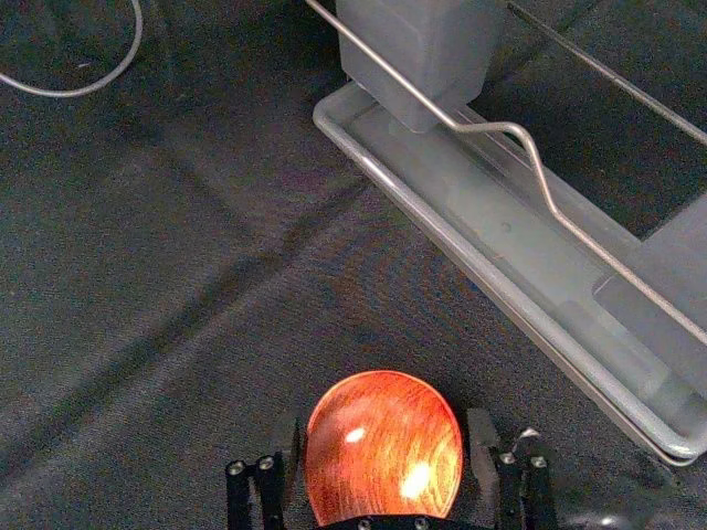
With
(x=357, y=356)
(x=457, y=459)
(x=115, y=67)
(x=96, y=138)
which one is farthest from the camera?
(x=115, y=67)

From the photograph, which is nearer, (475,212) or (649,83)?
(475,212)

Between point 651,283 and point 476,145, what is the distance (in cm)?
12.5

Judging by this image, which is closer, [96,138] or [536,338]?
[536,338]

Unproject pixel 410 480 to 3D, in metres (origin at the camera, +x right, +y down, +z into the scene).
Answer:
(0.021, 0.080, 0.160)

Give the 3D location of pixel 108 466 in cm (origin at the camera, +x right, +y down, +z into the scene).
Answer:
(-10.8, 8.9, 19.0)

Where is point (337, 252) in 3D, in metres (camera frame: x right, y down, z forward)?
(-0.008, -0.007, 0.228)

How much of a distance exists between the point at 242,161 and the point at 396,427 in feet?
0.561

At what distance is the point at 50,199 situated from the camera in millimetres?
248

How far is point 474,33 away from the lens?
0.566 ft

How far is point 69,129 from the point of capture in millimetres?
267

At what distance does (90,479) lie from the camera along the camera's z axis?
189mm

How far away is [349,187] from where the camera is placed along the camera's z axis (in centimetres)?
24.5

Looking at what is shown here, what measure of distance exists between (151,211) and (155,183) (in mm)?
18

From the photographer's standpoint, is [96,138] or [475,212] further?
[96,138]

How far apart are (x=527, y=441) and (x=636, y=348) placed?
0.067 meters

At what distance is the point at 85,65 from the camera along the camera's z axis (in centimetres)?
28.7

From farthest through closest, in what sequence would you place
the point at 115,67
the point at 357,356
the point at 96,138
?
the point at 115,67 → the point at 96,138 → the point at 357,356

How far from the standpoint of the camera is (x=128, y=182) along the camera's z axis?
0.822ft

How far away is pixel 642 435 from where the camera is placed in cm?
18.2

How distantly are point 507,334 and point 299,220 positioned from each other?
0.121 metres

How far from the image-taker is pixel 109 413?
7.83 inches

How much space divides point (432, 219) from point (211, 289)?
11.9 centimetres
